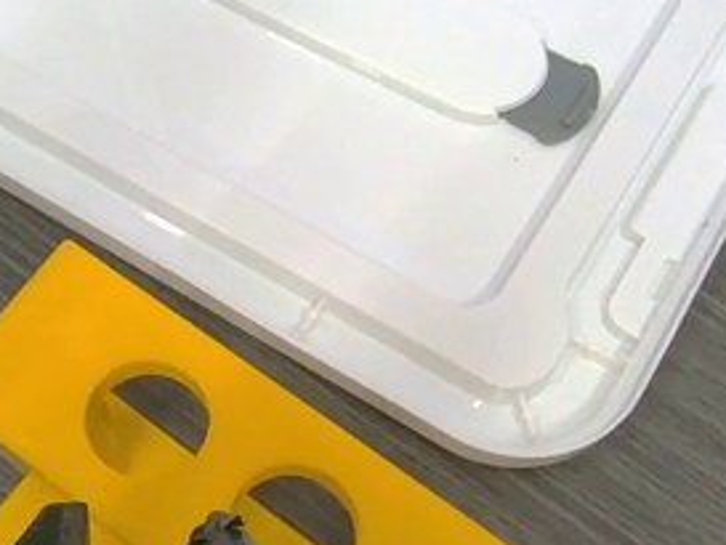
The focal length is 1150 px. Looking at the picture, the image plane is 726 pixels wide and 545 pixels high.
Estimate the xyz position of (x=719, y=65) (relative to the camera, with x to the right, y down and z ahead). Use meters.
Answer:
(0.096, -0.056, 0.350)

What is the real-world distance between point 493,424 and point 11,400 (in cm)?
13.7

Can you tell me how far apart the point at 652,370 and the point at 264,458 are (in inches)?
5.23

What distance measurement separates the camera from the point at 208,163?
1.058 ft

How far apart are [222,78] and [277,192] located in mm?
41

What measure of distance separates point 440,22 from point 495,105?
0.103 feet

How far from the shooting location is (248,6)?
13.70 inches

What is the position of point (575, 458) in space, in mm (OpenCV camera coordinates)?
(52, 47, 299)

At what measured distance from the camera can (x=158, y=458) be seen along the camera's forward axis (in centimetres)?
19.7

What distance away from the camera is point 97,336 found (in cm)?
20.5

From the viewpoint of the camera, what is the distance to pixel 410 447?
0.970 feet

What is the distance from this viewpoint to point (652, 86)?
34.6cm

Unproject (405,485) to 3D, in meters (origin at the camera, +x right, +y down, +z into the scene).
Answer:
(0.007, 0.037, 0.199)

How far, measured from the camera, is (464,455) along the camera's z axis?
0.293 m

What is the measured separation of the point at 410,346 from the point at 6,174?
0.117 m

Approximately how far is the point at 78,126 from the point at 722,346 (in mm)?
183

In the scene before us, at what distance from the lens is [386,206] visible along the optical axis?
323 millimetres

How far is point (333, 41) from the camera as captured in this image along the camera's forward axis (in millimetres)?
345
